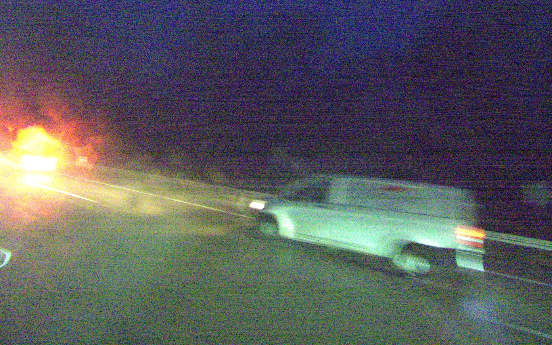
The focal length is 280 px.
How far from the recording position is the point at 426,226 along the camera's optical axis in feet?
17.5

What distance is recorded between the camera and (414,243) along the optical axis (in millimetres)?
5400

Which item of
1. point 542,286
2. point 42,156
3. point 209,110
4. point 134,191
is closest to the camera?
point 542,286

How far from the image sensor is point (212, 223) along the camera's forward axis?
28.2 ft

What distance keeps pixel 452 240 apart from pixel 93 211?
349 inches

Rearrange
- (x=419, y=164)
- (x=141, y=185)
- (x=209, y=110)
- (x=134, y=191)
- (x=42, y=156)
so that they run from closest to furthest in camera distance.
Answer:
(x=419, y=164) < (x=134, y=191) < (x=42, y=156) < (x=141, y=185) < (x=209, y=110)

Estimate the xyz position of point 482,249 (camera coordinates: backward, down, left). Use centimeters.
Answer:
(-490, 115, -354)

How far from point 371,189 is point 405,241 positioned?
1.20 meters

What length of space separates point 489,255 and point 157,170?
27.7 meters

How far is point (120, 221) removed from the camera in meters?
7.08

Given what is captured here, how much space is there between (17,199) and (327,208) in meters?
8.76

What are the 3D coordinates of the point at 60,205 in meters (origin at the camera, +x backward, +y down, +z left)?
(-8.34, 0.71, 6.37)

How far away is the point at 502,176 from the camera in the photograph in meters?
14.2

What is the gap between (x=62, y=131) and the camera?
4429 cm

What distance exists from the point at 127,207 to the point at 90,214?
1.83 metres

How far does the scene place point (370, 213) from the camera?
589 cm

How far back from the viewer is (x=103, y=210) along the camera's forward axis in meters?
8.28

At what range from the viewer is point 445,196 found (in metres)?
5.32

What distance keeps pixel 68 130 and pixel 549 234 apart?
183 ft

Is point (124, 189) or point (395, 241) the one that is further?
point (124, 189)

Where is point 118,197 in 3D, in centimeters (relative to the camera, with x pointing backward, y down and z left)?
(-1160, 69, 647)

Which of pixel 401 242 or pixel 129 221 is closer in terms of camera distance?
pixel 401 242

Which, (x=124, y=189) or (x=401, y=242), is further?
(x=124, y=189)
